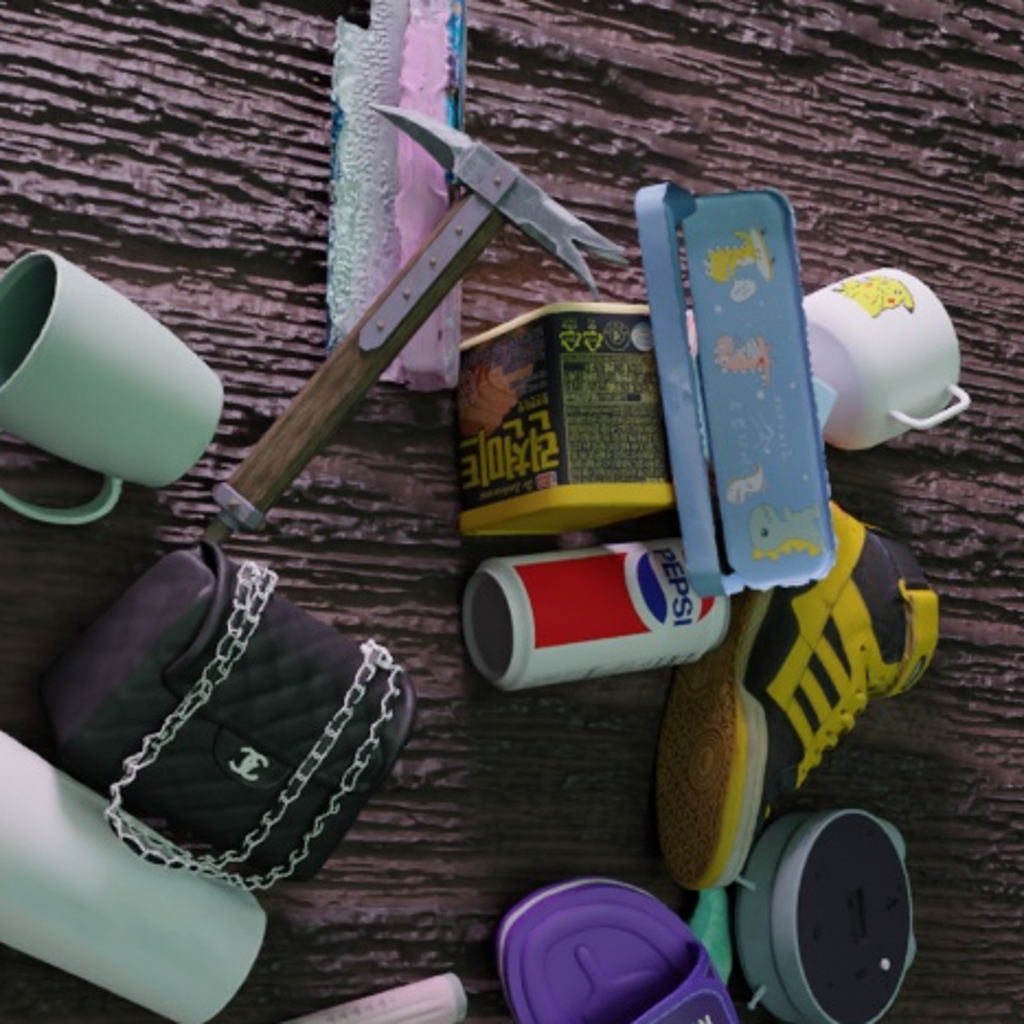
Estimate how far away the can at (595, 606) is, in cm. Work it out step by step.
Opposite edges: (461, 633), (729, 599)
Real size across the view: about 14.5 cm
Size in the image = sqrt((729 - 461)^2 + (633 - 599)^2) = 270 px
Focal length: about 2010 px
Distance from the camera = focal length * real size / size in the image = 2010 * 14.5 / 270 = 107.9 cm
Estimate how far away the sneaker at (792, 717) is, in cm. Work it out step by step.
Opposite edges: (918, 563), (658, 845)
Real size across the view: about 21.6 cm
Size in the image = sqrt((918 - 658)^2 + (845 - 563)^2) = 384 px
Distance from the camera = focal length * real size / size in the image = 2010 * 21.6 / 384 = 113.1 cm
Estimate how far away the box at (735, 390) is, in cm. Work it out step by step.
Opposite edges: (711, 194), (764, 590)
Real size across the view: about 20.5 cm
Size in the image = sqrt((764 - 711)^2 + (590 - 194)^2) = 400 px
Distance from the camera = focal length * real size / size in the image = 2010 * 20.5 / 400 = 103.0 cm
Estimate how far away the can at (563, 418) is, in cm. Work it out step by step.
Opposite edges: (563, 303), (563, 533)
Real size across the view: about 11.9 cm
Size in the image = 533 - 303 = 230 px
Distance from the camera = focal length * real size / size in the image = 2010 * 11.9 / 230 = 104.0 cm
